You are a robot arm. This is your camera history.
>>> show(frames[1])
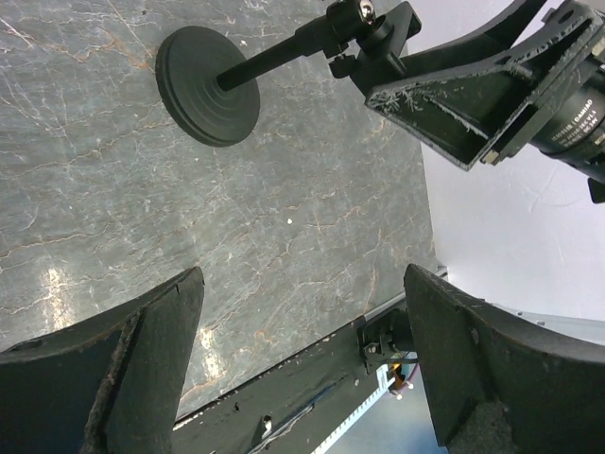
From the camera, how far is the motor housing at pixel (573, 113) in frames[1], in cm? 22.7
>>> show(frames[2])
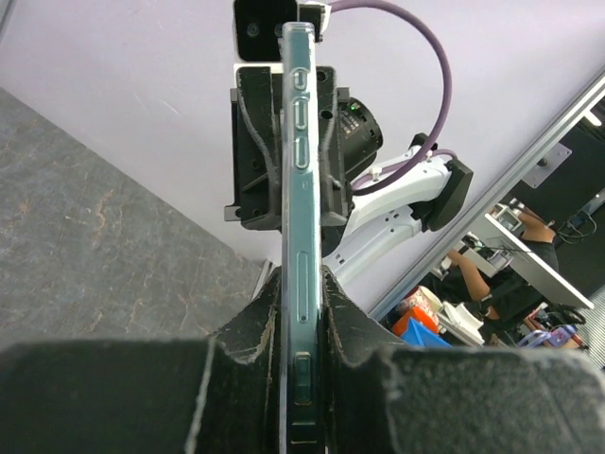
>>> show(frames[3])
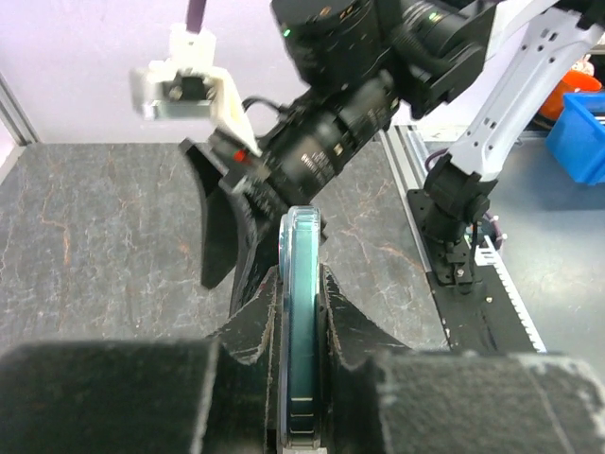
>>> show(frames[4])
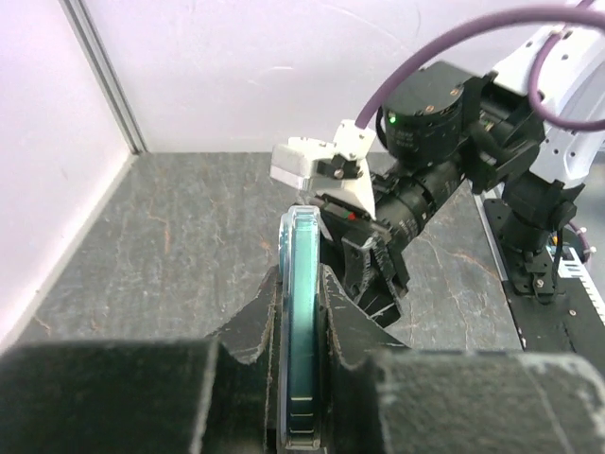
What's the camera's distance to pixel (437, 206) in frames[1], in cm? 82.7
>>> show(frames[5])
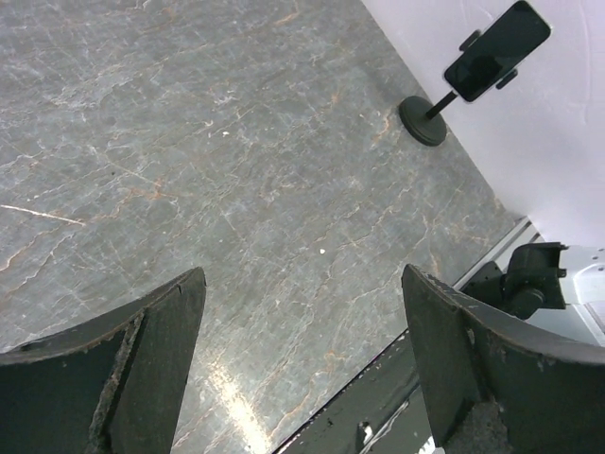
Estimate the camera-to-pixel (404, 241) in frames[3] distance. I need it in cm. 60.1
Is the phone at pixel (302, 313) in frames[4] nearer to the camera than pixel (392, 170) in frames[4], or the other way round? phone at pixel (302, 313) in frames[4]
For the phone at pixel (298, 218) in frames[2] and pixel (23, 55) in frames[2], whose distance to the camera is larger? pixel (23, 55) in frames[2]
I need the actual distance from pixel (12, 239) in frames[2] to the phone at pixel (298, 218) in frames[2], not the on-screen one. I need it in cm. 52.8
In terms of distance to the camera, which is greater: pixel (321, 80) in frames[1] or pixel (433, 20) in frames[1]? pixel (433, 20) in frames[1]
